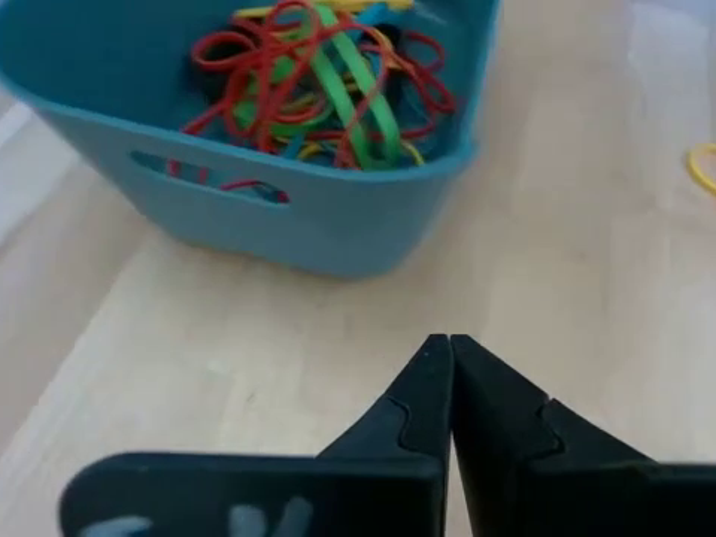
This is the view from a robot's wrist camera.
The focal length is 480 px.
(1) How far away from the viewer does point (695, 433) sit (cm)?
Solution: Point (695, 433) sits about 16.6 cm away.
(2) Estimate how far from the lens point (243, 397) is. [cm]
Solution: 17.2 cm or so.
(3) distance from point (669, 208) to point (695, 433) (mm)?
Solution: Around 103 mm, point to point.
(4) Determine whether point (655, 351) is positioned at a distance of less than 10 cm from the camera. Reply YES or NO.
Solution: NO
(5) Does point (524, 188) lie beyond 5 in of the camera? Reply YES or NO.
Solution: YES
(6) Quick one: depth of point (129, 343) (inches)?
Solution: Estimated at 7.1 in.
